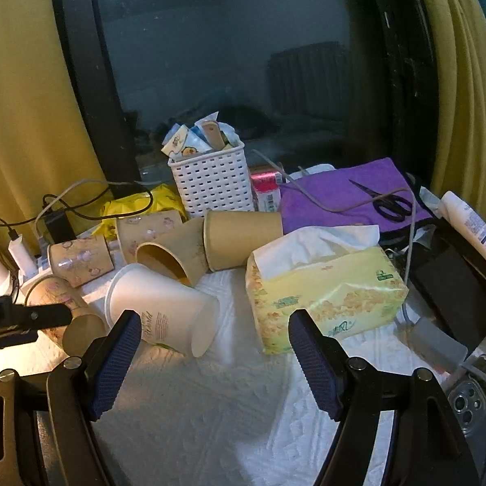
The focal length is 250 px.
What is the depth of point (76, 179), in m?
0.342
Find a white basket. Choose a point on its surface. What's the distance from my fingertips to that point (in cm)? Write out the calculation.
Where the fingertips would meet: pixel (217, 314), depth ≈ 12.9 cm
White basket: pixel (214, 180), depth ≈ 31.8 cm
Ahead = object depth - fingertip depth = 31.8 - 12.9 = 18.9 cm
Right of the fingertips ≈ -0.2 cm
Down from the fingertips ≈ -12.1 cm
Straight-line distance = sqrt(ahead^2 + right^2 + down^2) = sqrt(18.9^2 + (-0.2)^2 + (-12.1)^2) = 22.4 cm
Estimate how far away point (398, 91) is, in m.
0.500
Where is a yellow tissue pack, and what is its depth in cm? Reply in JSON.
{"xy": [350, 294], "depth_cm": 15.9}
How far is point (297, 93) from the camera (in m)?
0.549
